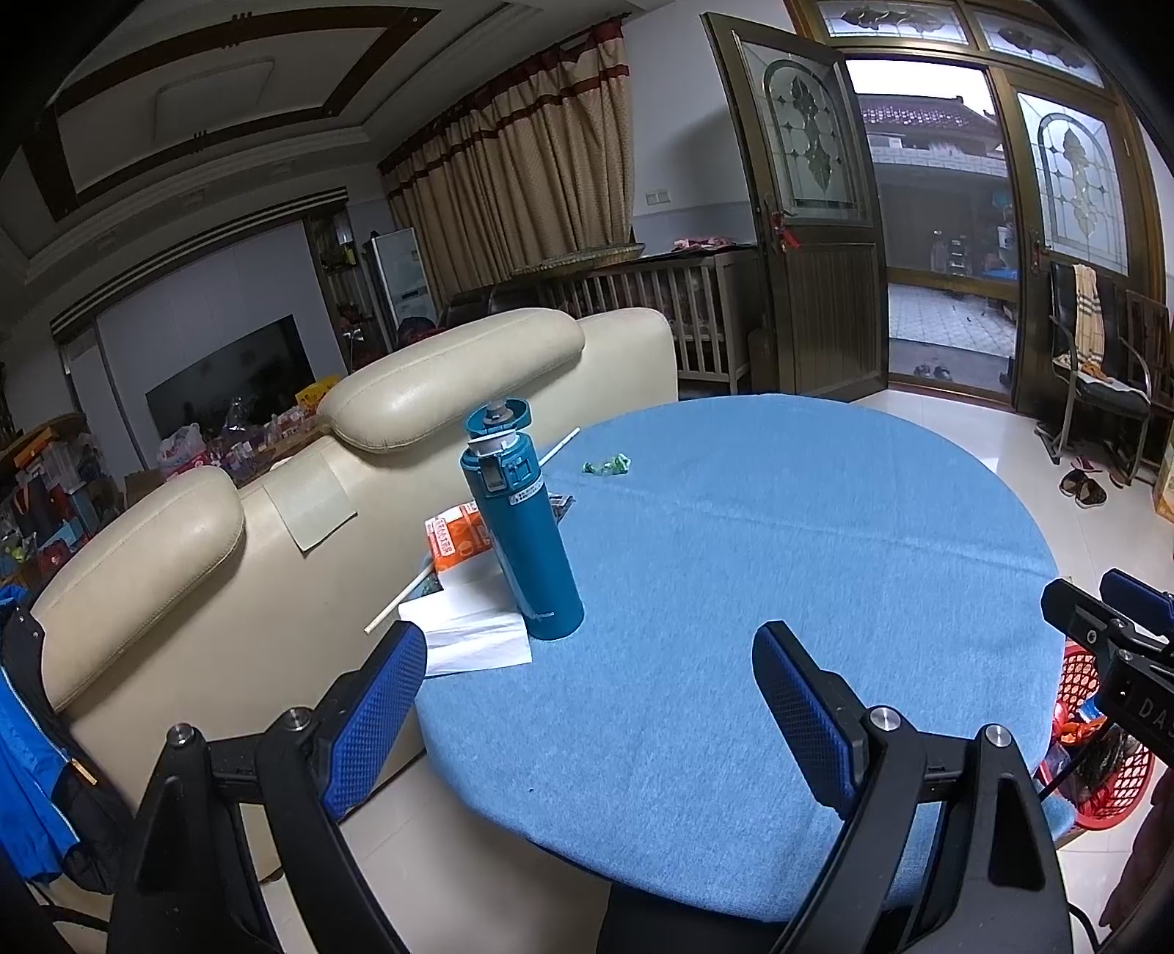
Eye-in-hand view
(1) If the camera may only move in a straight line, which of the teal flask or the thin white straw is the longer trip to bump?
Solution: the thin white straw
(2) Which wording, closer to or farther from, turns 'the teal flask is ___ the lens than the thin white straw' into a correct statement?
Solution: closer to
